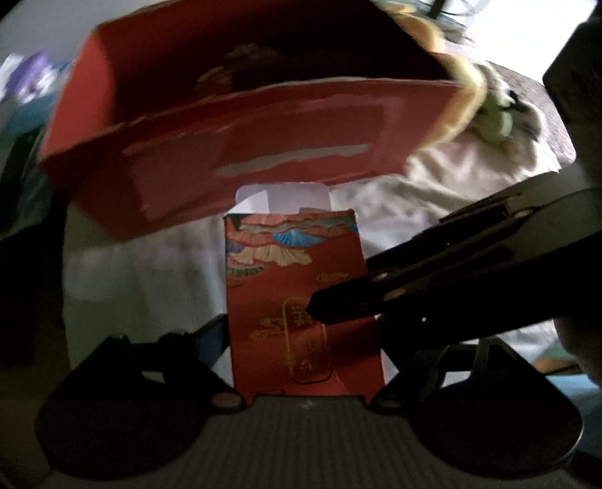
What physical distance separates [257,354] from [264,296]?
0.026 meters

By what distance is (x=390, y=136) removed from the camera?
206mm

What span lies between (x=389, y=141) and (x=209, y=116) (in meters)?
0.146

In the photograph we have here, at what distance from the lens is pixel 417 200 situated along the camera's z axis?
27.0 cm

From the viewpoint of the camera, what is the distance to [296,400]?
0.061 meters

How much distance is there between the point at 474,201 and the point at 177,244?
0.318 meters

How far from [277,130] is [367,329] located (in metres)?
0.129

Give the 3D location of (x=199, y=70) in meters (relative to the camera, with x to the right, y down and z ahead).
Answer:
(-0.134, -0.220, 0.271)

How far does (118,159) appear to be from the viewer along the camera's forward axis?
13.4 cm

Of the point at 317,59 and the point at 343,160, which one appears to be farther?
the point at 317,59

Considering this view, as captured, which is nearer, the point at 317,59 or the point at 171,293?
the point at 171,293

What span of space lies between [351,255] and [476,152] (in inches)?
12.13

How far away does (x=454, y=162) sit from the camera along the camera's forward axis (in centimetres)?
30.2

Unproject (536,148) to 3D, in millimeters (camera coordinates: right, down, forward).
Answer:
(343, -154, 296)

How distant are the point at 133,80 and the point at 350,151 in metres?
0.278

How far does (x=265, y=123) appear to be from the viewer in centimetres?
15.6

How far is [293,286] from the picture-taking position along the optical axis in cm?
12.7

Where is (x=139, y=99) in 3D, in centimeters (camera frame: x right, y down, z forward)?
(-21.6, -19.2, 26.7)

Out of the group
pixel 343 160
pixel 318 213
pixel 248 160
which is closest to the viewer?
pixel 318 213

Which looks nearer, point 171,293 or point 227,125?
point 227,125

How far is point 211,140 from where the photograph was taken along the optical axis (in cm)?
15.4

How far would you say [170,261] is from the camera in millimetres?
216

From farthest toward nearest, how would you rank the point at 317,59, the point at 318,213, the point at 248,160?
the point at 317,59 → the point at 248,160 → the point at 318,213
